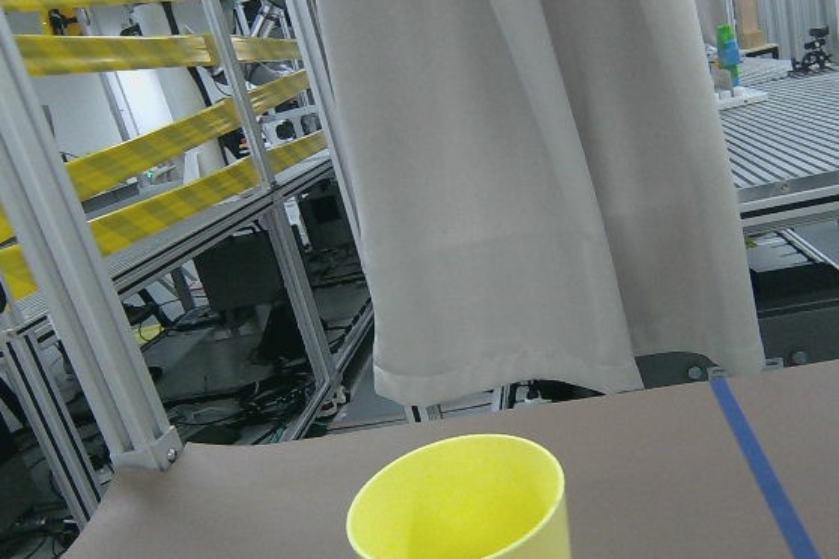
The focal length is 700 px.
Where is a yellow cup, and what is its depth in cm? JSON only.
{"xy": [459, 528], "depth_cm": 28.2}
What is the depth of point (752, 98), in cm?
168.6
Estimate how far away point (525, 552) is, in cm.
21.7
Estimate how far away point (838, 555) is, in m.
0.30
